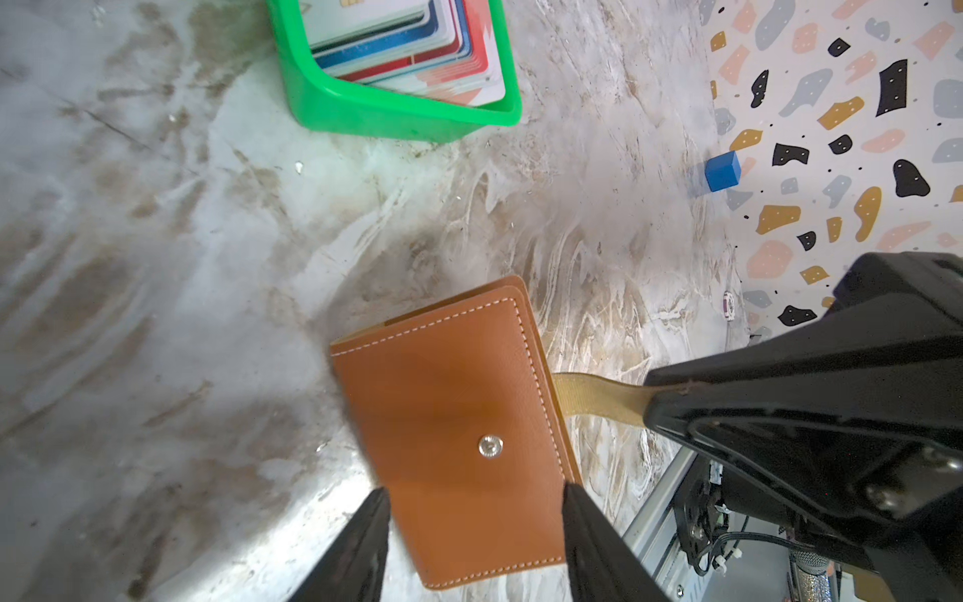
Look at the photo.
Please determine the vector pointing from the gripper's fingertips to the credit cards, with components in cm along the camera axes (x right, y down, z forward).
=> (-2.6, -14.7, 3.4)
